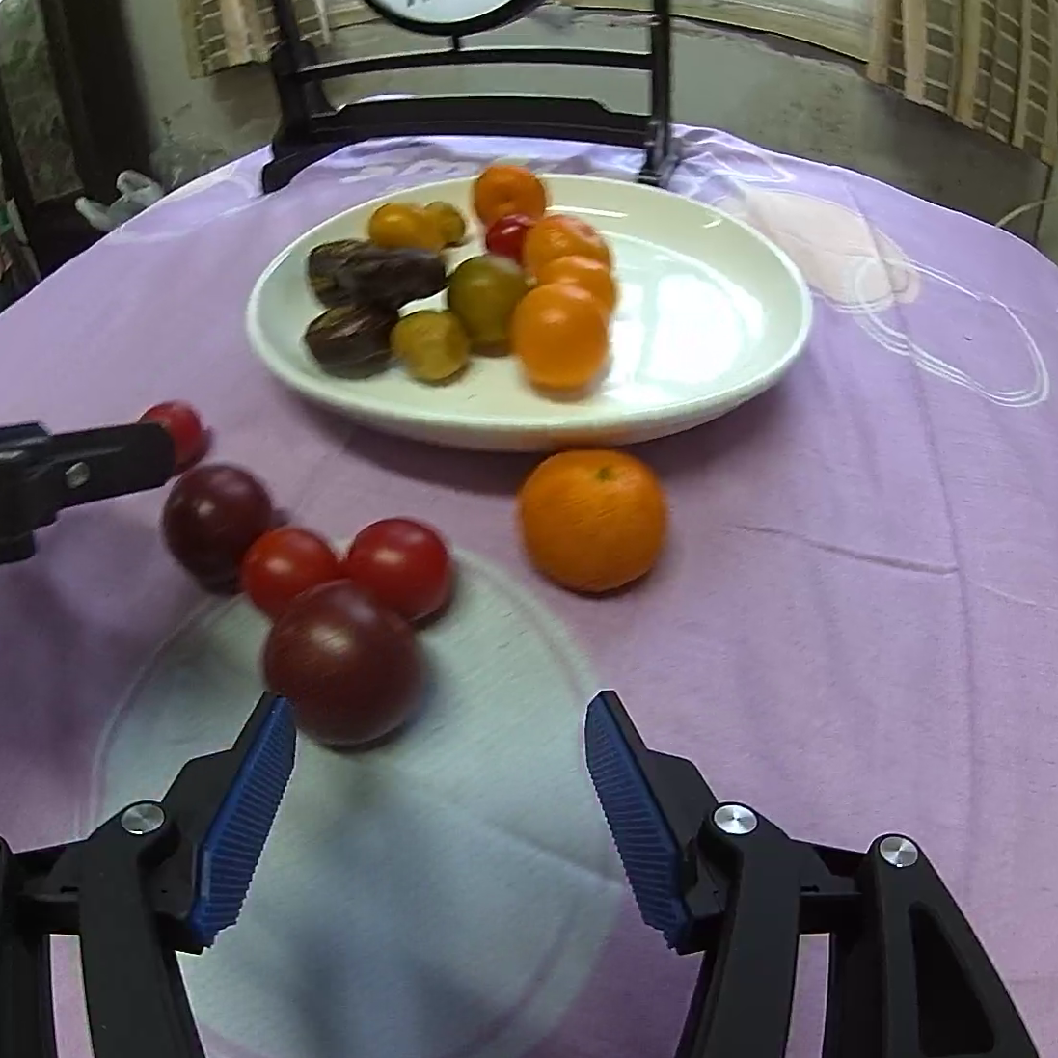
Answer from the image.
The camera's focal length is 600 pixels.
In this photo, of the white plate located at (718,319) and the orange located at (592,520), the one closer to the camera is the orange.
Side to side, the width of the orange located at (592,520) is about 0.04 metres.
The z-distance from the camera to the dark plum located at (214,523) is 0.17 metres.
